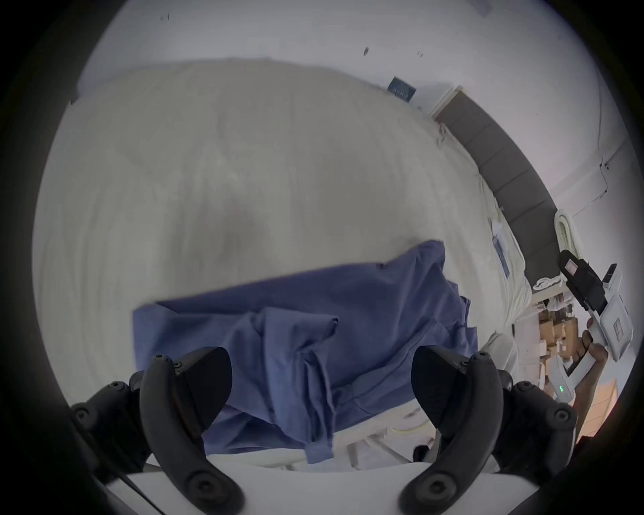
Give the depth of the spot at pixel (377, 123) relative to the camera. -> 44.0 centimeters
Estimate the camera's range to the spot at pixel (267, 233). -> 21.2 centimeters
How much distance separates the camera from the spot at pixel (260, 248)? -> 20.4 centimeters
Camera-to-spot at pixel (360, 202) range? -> 28.7 centimeters
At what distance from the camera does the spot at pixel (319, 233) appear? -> 23.9 centimeters
